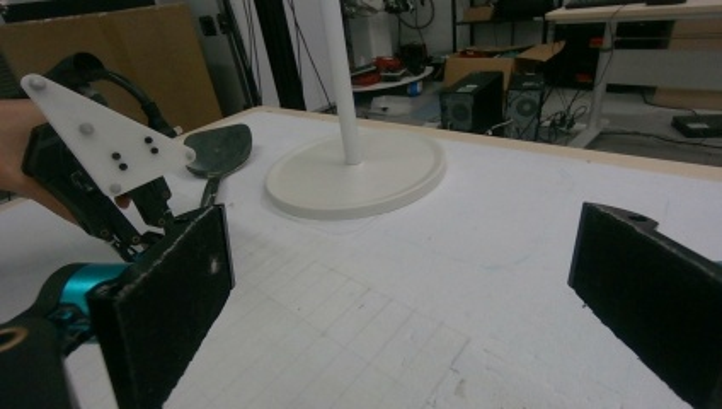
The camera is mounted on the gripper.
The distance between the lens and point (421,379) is 20 centimeters.
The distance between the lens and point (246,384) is 21 centimeters.
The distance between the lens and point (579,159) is 38 centimeters.
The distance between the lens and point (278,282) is 28 centimeters.
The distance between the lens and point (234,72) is 223 centimeters.
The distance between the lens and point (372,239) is 31 centimeters.
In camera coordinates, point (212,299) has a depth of 8 centimeters.
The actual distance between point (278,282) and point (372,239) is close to 8 centimeters.
